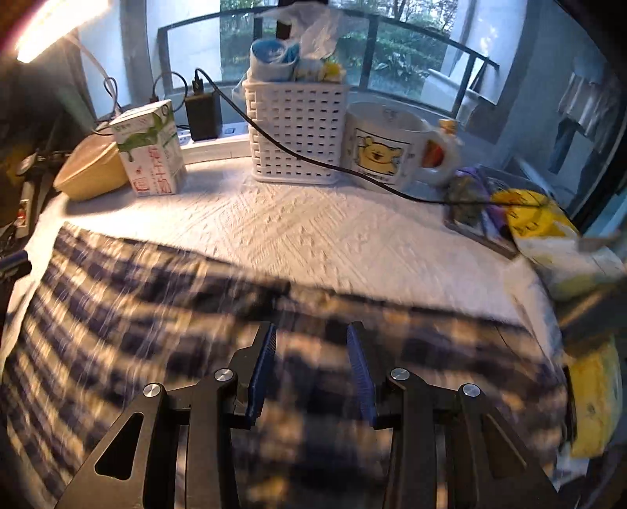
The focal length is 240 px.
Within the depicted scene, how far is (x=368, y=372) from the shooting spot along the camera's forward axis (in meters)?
0.07

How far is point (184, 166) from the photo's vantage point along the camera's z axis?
0.25 meters

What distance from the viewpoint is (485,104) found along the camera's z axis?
1.09 m

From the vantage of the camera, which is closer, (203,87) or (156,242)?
(156,242)

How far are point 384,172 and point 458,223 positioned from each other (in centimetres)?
9.6

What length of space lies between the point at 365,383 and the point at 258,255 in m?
0.14

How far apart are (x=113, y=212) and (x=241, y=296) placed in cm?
23.1

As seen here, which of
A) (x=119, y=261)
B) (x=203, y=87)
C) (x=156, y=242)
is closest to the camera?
(x=119, y=261)

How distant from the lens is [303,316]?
0.14m

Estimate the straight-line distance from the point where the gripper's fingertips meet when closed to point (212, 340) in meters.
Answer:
0.06

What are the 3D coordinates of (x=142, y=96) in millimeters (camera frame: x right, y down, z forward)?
(-1278, -1302, 1131)

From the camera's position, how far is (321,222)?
8.68 inches

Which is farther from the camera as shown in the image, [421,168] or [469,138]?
[469,138]

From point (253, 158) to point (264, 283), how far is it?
154mm

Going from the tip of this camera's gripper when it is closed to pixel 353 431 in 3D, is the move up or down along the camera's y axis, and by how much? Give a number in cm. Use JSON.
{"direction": "down", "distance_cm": 4.6}

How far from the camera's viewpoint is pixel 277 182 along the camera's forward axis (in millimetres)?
252

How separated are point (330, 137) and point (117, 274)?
0.23 m

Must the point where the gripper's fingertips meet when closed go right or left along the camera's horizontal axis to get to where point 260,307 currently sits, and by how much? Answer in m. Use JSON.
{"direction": "left", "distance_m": 0.031}

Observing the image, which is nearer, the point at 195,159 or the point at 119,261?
the point at 119,261

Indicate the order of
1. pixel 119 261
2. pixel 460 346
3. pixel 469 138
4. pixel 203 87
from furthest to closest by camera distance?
pixel 469 138 > pixel 203 87 > pixel 119 261 > pixel 460 346

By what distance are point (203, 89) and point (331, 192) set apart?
0.714ft

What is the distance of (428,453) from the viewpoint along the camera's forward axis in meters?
0.04

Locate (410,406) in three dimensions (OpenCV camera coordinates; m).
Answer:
(0.029, 0.041, 0.058)

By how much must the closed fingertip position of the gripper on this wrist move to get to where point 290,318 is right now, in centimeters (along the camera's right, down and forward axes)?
(-1.2, -0.7, 1.0)

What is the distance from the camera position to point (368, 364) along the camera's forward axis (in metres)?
0.08

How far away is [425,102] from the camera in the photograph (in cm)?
147.1

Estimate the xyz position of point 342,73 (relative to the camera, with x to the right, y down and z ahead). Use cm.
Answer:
(2.8, -16.7, 15.7)
